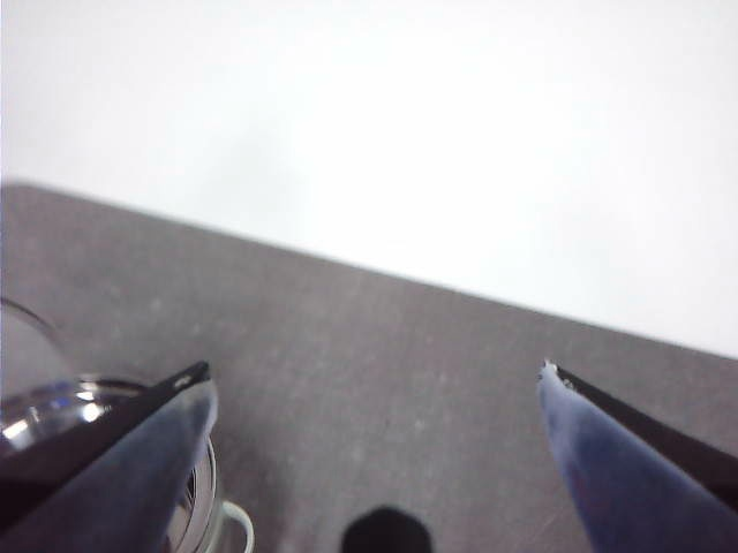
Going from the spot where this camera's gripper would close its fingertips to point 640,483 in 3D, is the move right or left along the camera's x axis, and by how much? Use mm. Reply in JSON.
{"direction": "right", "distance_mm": 45}

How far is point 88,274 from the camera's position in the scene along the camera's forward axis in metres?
0.780

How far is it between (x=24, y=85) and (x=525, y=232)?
2.666 ft

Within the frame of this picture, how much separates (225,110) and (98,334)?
1.184 feet

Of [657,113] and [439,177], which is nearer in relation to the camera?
[657,113]

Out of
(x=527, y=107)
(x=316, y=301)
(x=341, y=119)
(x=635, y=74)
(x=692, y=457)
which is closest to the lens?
(x=692, y=457)

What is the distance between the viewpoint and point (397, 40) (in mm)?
651

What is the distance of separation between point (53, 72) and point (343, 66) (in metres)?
0.465

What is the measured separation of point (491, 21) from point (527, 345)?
0.441 meters

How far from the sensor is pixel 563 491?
23.24 inches

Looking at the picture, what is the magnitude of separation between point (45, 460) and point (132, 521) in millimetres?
20

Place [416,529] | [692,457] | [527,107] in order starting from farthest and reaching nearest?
[527,107], [416,529], [692,457]

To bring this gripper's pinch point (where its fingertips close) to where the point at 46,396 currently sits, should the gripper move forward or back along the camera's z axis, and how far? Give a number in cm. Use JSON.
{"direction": "forward", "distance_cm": 31.2}

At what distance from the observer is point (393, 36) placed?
0.649 meters

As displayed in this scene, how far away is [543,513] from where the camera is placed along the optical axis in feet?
1.860

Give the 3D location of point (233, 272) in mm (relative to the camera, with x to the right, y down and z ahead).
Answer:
(-229, -4, 823)

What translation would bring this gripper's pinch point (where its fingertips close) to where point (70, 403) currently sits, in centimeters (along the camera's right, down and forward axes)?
(-26.4, 8.5, 31.6)

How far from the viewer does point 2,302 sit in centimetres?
71.6

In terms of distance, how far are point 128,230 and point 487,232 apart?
0.589 m

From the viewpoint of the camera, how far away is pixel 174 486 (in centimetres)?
10.5

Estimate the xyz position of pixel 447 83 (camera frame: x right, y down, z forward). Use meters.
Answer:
(0.089, -0.245, 0.666)

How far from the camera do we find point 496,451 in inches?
24.52

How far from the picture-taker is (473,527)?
0.546 metres

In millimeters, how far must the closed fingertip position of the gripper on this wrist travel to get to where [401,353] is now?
603

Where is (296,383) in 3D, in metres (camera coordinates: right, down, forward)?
(-0.104, 0.139, 0.669)

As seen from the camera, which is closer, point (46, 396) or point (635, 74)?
point (46, 396)
